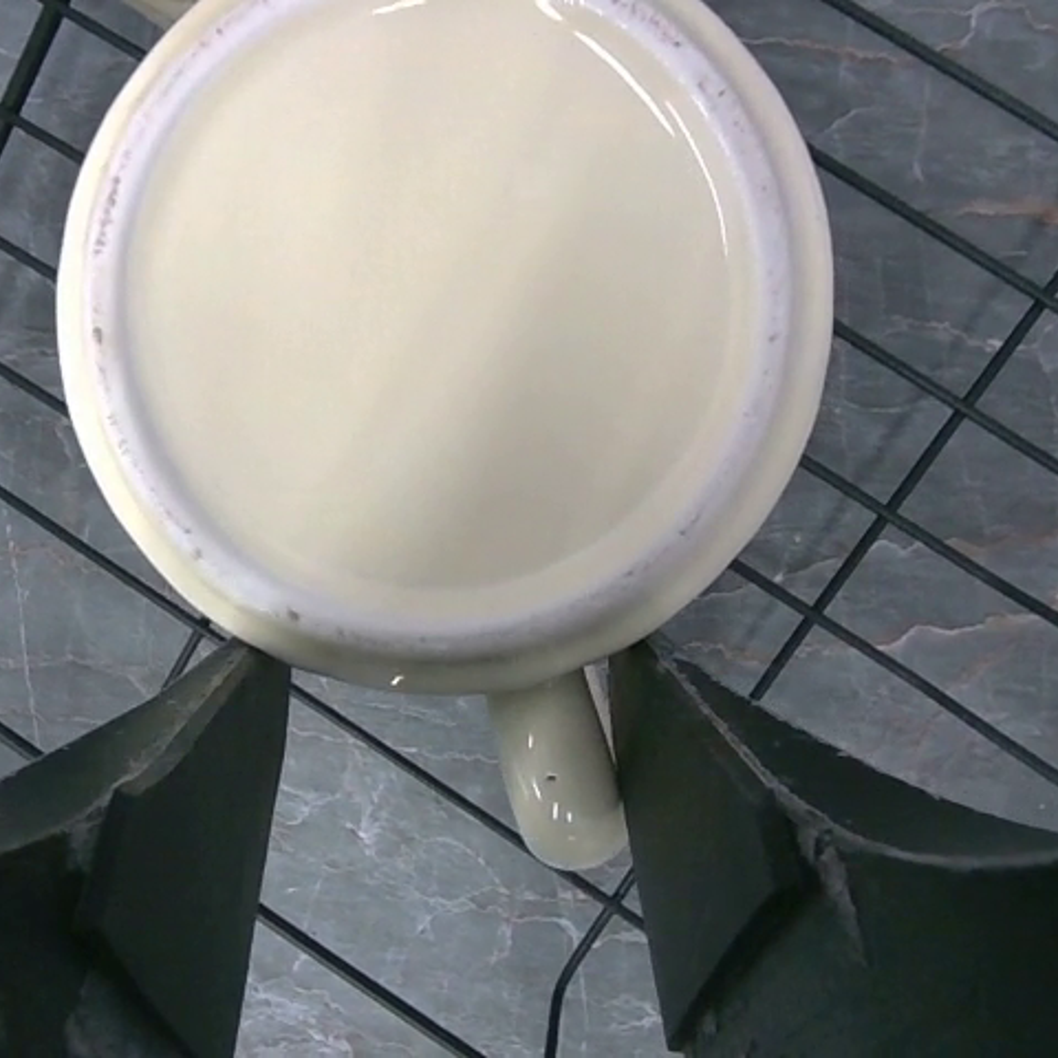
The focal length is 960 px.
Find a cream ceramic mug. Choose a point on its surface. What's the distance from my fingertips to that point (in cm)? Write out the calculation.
Where the fingertips would meet: pixel (447, 639), depth ≈ 15.0 cm
Cream ceramic mug: pixel (446, 307), depth ≈ 11.6 cm
Forward = object depth − fingertip depth = 11.6 − 15.0 = -3.4 cm
Right of the fingertips ≈ 0.0 cm
Down from the fingertips ≈ -4.4 cm
Straight-line distance = √(forward² + right² + down²) = √((-3.4)² + 0.0² + (-4.4)²) = 5.6 cm
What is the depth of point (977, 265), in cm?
20.8
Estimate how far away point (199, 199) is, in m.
0.118
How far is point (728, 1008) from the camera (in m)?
0.086
